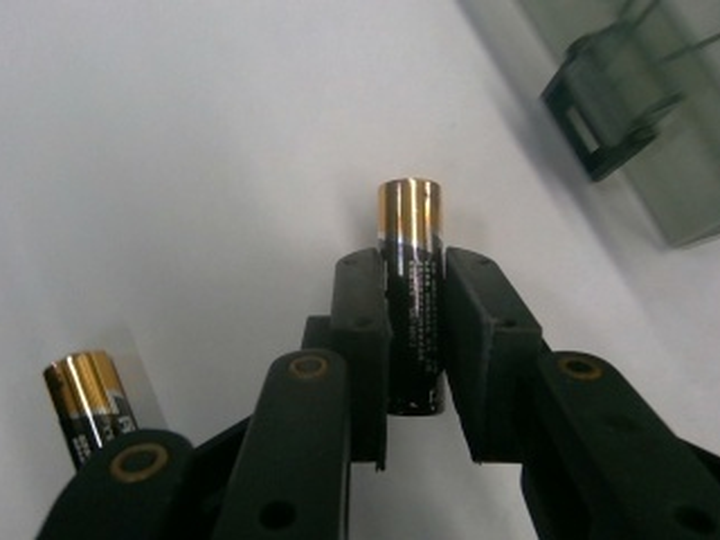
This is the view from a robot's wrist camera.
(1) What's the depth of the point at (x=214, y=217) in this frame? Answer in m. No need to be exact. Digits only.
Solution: 0.13
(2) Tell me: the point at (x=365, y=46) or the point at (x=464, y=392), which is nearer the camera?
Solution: point at (x=464, y=392)
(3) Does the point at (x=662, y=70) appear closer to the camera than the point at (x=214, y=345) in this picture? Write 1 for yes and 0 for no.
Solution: 1
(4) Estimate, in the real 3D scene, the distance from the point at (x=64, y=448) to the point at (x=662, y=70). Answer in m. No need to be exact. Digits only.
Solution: 0.16
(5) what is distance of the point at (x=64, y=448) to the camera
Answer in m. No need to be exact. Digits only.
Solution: 0.12
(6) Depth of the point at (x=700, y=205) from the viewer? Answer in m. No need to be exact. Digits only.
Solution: 0.10
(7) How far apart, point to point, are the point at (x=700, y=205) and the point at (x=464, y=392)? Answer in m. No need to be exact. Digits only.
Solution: 0.07
